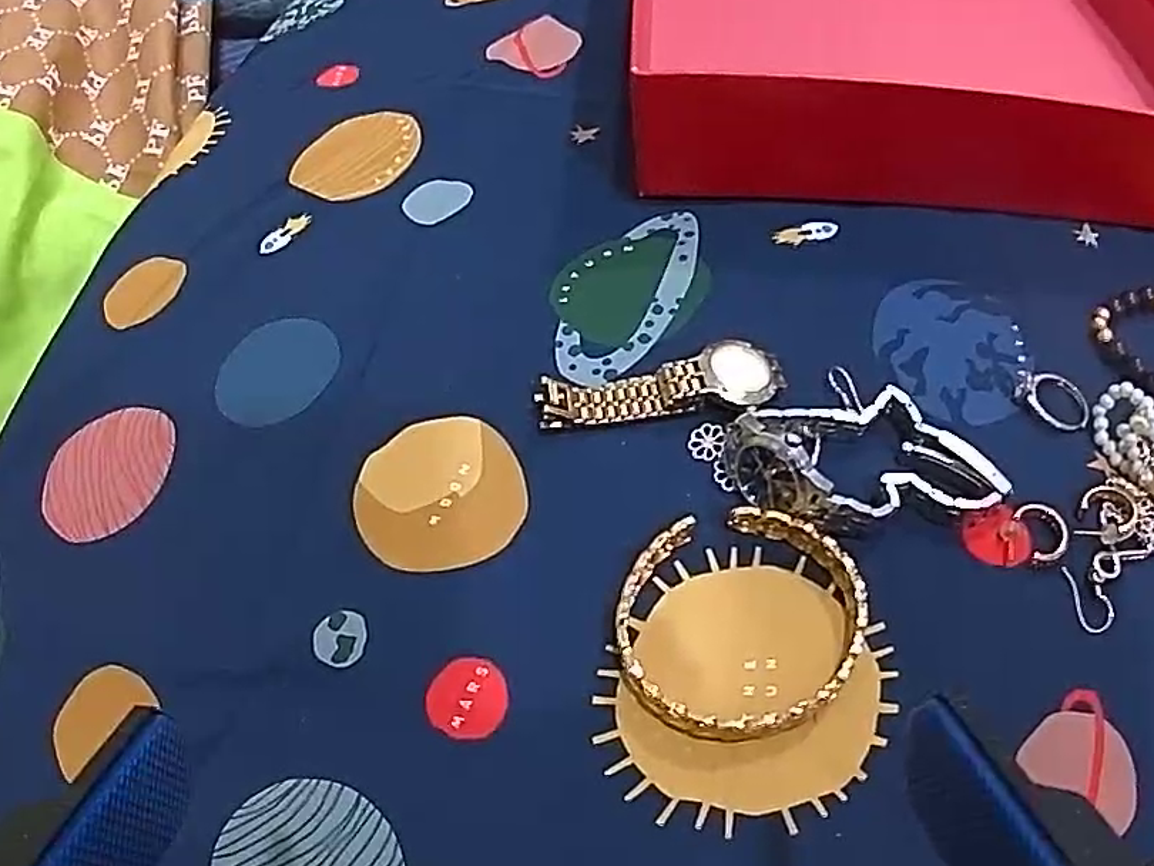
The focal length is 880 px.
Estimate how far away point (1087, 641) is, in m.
0.182
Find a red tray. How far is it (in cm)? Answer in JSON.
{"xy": [842, 27], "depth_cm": 33.5}
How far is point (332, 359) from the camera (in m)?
0.258
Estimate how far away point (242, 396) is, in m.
0.255
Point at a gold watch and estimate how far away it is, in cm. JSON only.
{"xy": [733, 375], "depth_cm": 23.0}
